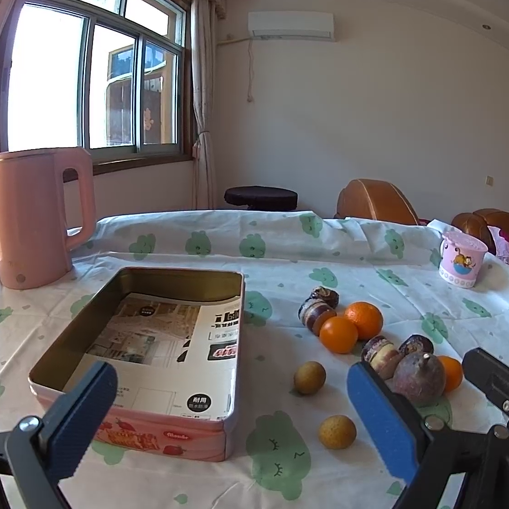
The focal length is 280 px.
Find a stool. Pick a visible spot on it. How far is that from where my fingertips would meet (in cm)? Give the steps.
Where the fingertips would meet: at (230, 357), depth ≈ 13.1 cm
Stool: at (261, 199), depth ≈ 205.6 cm
Ahead = object depth − fingertip depth = 205.6 − 13.1 = 192.5 cm
Right of the fingertips ≈ 22.9 cm
Down from the fingertips ≈ -69.0 cm
Straight-line distance = √(ahead² + right² + down²) = √(192.5² + 22.9² + (-69.0)²) = 205.8 cm
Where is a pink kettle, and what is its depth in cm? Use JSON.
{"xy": [34, 219], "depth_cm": 33.6}
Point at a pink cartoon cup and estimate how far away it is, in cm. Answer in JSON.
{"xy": [463, 260], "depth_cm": 37.6}
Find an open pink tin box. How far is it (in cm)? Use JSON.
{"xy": [166, 374], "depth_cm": 23.1}
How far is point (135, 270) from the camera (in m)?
0.323
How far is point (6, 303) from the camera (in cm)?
31.1
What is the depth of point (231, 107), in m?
2.259
